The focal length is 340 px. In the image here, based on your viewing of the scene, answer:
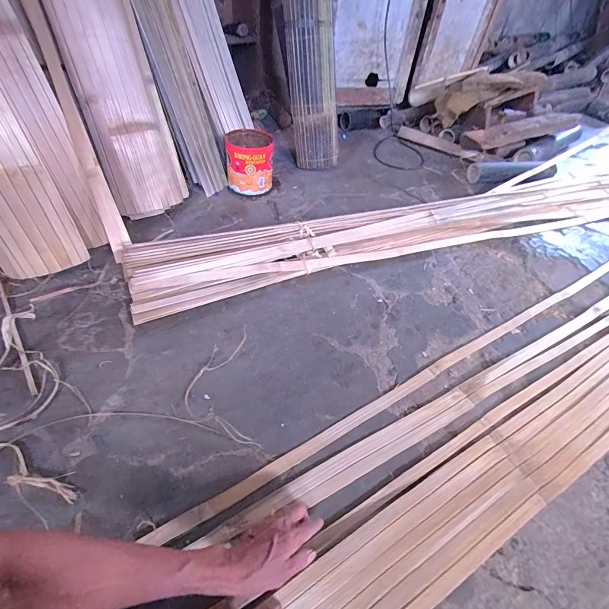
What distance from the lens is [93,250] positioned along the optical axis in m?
0.883

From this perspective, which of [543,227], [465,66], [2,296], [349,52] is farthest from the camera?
[465,66]

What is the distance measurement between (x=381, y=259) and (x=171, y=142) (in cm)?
74.7

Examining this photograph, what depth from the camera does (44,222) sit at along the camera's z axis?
78.2cm

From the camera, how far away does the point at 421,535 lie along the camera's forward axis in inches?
20.76

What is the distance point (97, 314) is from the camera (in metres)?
0.769

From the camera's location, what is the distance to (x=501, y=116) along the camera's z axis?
1.537 meters

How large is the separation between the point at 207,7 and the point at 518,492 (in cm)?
154.3

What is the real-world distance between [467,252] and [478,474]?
0.659 meters

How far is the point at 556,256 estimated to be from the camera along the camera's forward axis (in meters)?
1.064

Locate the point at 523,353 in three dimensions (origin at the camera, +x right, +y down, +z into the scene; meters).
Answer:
(0.512, 0.115, 0.791)

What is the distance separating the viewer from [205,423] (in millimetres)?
620

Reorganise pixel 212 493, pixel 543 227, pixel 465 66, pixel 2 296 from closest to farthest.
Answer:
pixel 212 493
pixel 2 296
pixel 543 227
pixel 465 66

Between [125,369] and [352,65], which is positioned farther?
[352,65]

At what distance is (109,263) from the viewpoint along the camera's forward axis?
0.862 m

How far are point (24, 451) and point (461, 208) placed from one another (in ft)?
3.991

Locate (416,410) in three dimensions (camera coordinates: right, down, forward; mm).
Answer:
(224, 211, 677)

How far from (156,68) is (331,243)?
0.669m

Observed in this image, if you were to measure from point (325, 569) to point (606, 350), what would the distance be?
32.01 inches

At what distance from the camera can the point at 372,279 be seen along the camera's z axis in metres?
0.916

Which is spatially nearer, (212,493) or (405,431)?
(212,493)

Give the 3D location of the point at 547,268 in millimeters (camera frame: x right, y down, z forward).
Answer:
(729, -108, 1019)
